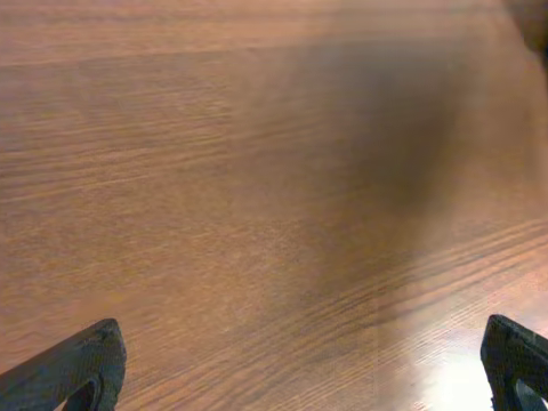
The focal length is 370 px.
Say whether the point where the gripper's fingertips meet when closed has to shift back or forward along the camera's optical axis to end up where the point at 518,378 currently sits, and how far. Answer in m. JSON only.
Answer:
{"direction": "back", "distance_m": 0.019}

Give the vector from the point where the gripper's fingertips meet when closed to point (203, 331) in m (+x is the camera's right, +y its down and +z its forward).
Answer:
(-0.053, 0.049, 0.153)

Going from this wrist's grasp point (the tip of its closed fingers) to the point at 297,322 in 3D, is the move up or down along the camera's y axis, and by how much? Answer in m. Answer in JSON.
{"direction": "down", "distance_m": 0.050}

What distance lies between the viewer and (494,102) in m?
0.419

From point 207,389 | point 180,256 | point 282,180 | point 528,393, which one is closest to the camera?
point 528,393

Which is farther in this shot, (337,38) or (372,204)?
(337,38)

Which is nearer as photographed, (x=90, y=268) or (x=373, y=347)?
(x=90, y=268)

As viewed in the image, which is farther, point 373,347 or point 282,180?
point 282,180

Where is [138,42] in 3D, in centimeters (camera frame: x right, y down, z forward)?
(-11.0, -13.3, 31.3)

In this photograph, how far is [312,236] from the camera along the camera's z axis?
11.54 inches

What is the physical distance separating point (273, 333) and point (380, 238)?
12.2 cm

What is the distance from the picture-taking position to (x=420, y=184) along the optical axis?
0.343 meters

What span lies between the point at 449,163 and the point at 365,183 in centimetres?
10.6

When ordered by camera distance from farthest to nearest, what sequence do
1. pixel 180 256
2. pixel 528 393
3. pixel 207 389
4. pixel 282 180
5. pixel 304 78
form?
pixel 304 78, pixel 282 180, pixel 180 256, pixel 207 389, pixel 528 393

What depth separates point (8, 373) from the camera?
7.0cm

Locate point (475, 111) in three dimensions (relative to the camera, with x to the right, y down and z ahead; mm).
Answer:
(230, -108, 403)

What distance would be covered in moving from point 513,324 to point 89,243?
9.54 inches

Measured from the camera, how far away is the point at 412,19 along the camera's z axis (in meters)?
0.428

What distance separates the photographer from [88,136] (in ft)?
0.900

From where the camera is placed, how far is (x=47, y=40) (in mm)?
291

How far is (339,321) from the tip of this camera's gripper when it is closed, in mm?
192

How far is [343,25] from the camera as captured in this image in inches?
15.34

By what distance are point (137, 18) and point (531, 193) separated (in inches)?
16.79

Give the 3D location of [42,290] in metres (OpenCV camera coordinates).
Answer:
(-0.138, 0.051, 0.234)

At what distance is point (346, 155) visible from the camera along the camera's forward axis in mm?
331

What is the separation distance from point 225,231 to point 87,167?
4.09 inches

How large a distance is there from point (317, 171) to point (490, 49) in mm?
328
